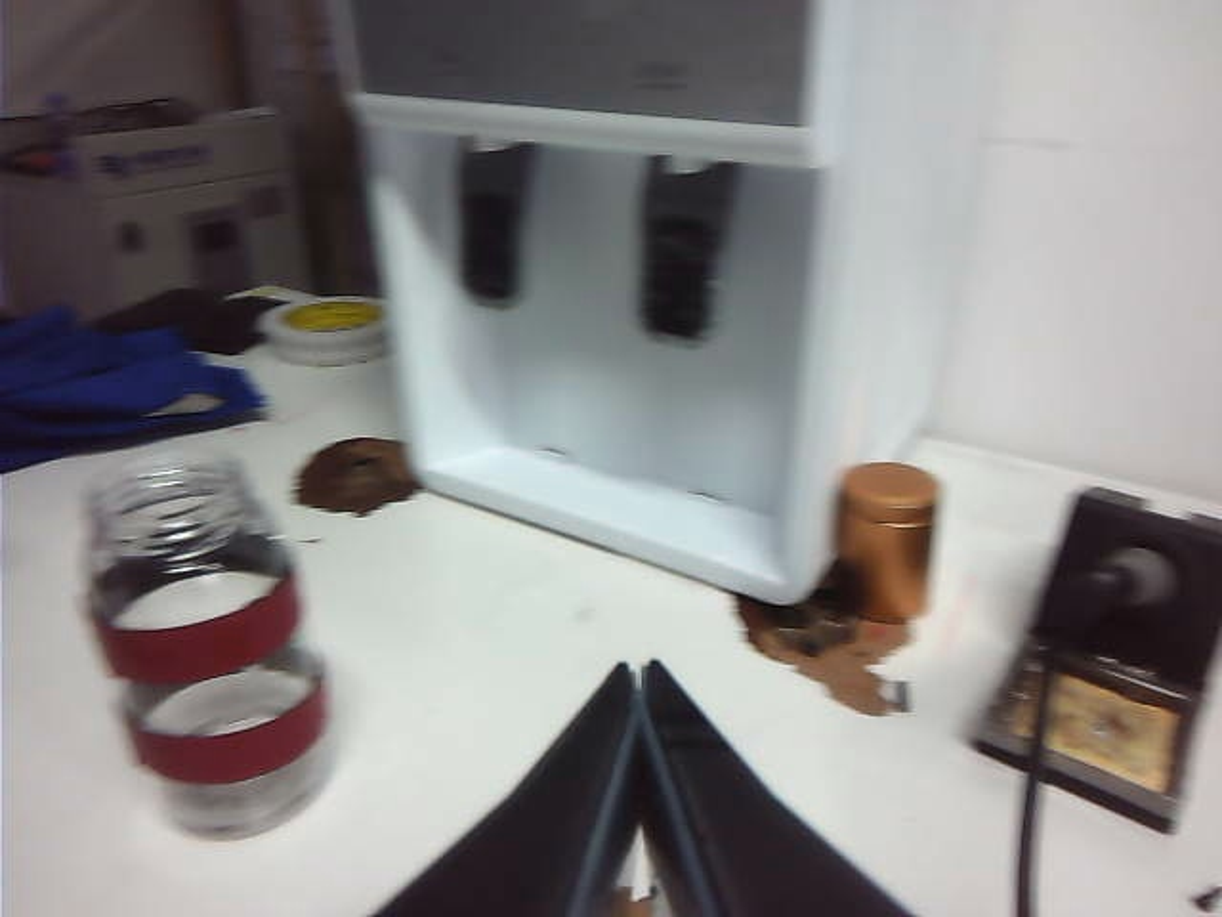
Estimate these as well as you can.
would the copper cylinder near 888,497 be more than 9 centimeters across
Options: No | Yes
No

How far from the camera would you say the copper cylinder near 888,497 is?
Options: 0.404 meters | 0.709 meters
0.404 meters

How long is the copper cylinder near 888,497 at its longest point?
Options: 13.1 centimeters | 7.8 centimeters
7.8 centimeters

